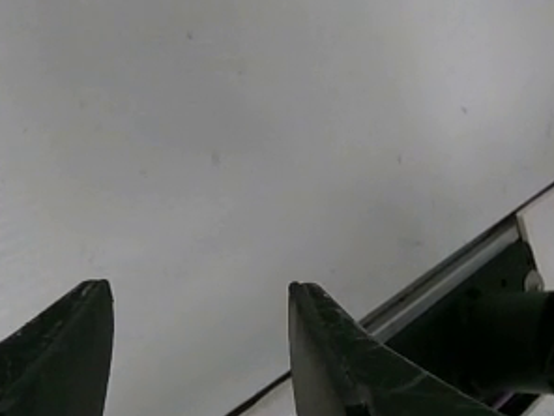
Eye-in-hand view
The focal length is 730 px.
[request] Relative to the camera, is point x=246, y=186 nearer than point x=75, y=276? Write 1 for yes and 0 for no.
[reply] 0
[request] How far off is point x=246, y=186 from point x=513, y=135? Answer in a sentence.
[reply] In the real scene, point x=513, y=135 and point x=246, y=186 are separated by 28.0 centimetres, point to point.
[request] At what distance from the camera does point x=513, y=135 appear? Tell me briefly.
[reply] The z-distance from the camera to point x=513, y=135 is 56.8 centimetres.
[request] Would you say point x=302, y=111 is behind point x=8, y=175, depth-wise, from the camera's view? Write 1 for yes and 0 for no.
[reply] 1
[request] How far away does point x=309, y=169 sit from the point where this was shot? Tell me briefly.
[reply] The scene depth at point x=309, y=169 is 40.6 centimetres.
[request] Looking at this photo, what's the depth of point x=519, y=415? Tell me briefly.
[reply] Point x=519, y=415 is at a depth of 50.6 centimetres.
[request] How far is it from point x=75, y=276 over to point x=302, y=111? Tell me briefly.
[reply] Point x=75, y=276 and point x=302, y=111 sit about 16.6 centimetres from each other.
